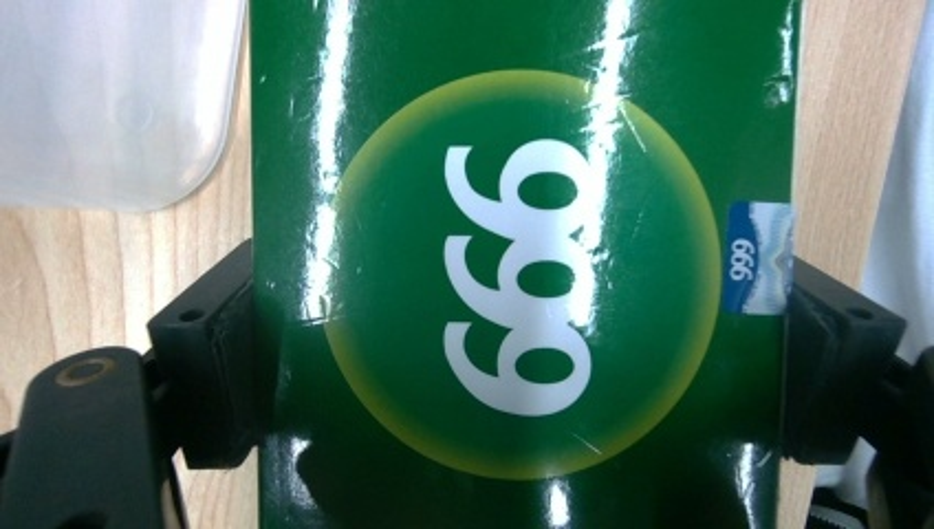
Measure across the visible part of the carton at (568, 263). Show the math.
Physical size ≈ 8.0 cm
Edge pixels: (256, 263), (789, 263)
Apparent size = 789 - 256 = 533 px
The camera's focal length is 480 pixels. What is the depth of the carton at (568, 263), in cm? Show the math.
Distance from the camera = focal length · physical size / apparent size = 480 · 8.0 / 533 = 7.2 cm
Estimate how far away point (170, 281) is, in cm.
14.2
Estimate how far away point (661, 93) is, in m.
0.068
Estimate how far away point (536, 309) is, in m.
0.070
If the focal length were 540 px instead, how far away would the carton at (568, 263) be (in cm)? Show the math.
Distance from the camera = focal length · physical size / apparent size = 540 · 8.0 / 533 = 8.1 cm
